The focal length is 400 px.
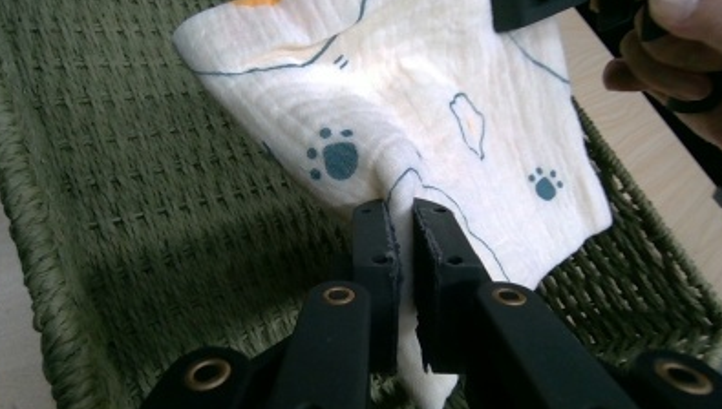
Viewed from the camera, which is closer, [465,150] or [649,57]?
[465,150]

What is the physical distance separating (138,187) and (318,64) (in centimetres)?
14.2

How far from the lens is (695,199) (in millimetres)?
538

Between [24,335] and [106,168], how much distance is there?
86 mm

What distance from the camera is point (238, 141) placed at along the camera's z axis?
0.841 feet

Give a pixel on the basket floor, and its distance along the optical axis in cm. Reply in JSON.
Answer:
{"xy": [161, 216], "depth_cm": 21.5}

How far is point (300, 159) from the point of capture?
11.5 cm

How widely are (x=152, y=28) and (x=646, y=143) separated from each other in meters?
0.61

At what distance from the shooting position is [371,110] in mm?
125

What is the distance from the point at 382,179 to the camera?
112mm

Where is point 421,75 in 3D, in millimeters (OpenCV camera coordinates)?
(24, -51, 157)

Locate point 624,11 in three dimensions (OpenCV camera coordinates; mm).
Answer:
(132, -97, 197)

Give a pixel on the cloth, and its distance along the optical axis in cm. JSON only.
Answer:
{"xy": [388, 90], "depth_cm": 14.8}

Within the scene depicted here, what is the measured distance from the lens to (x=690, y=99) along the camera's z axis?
19.7 cm

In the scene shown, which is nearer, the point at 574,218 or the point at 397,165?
the point at 397,165

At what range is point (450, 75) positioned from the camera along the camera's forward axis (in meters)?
0.17

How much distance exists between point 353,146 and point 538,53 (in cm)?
11.3

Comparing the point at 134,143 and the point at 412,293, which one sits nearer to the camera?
the point at 412,293

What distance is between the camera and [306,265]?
23.8cm
